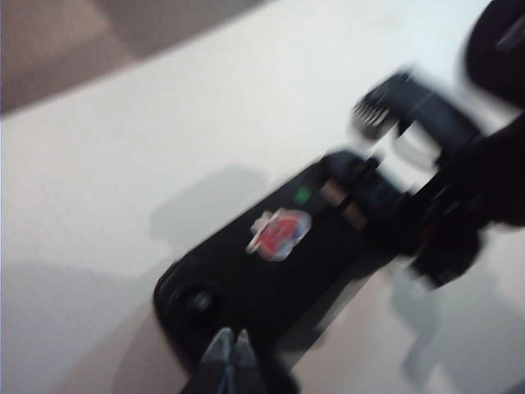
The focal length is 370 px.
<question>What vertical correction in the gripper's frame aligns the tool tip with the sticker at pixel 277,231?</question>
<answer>7 centimeters down</answer>
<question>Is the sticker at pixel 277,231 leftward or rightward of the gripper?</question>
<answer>right</answer>
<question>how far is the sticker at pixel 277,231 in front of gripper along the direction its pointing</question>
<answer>16 centimeters</answer>
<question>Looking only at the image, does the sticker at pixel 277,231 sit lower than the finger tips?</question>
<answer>no</answer>
